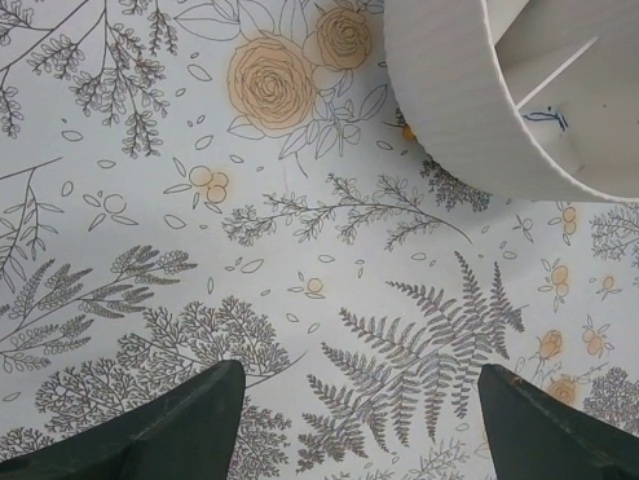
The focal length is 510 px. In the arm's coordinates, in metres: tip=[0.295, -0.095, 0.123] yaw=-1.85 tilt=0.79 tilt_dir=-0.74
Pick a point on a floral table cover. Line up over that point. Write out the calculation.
Floral table cover: pixel (201, 185)
Where the gripper would land: (272, 313)
Error right in the image ≈ -0.030 m
Error up in the image ≈ 0.059 m
Image right, in the arm's axes = (cos(yaw), sin(yaw)) = (cos(-1.85), sin(-1.85)) = (-0.276, -0.961)
Image up, in the arm's axes = (-sin(yaw), cos(yaw)) = (0.961, -0.276)
Move = error right × image right + error up × image up = -0.030 × (-0.276, -0.961) + 0.059 × (0.961, -0.276) = (0.065, 0.013) m
Target = tip + move = (0.295, -0.095) + (0.065, 0.013) = (0.360, -0.082) m
Distance to move = √(0.065² + 0.013²) = 0.066 m
Lined up before moving (within 0.02 m)? 0.066 ≥ 0.02, so no
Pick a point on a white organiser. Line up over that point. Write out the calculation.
White organiser: pixel (589, 104)
Where the gripper would land: (272, 313)
Error right in the image ≈ 0.129 m
Error up in the image ≈ 0.095 m
Image right, in the arm's axes = (cos(yaw), sin(yaw)) = (cos(-1.85), sin(-1.85)) = (-0.276, -0.961)
Image up, in the arm's axes = (-sin(yaw), cos(yaw)) = (0.961, -0.276)
Move = error right × image right + error up × image up = 0.129 × (-0.276, -0.961) + 0.095 × (0.961, -0.276) = (0.056, -0.150) m
Target = tip + move = (0.295, -0.095) + (0.056, -0.150) = (0.351, -0.245) m
Distance to move = √(0.056² + (-0.150)²) = 0.160 m
Lined up before moving (within 0.02 m)? 0.160 ≥ 0.02, so no
